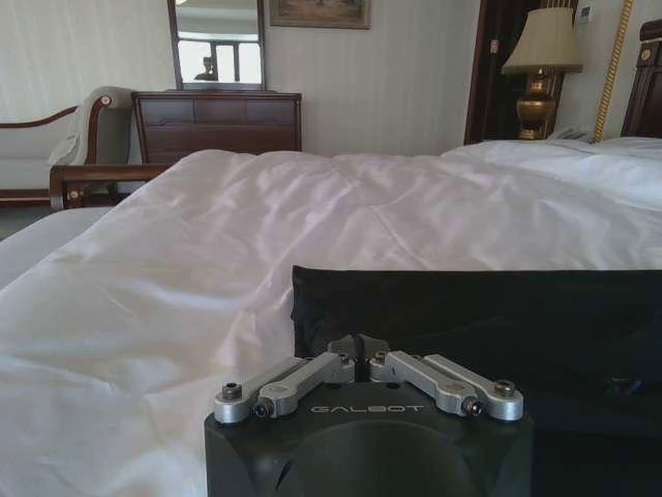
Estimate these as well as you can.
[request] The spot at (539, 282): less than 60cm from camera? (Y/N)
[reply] Y
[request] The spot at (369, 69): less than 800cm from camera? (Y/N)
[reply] Y
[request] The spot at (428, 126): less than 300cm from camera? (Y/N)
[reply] N
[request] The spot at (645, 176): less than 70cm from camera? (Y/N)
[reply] N
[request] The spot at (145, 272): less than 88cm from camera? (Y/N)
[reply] Y
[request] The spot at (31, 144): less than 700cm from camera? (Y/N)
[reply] Y
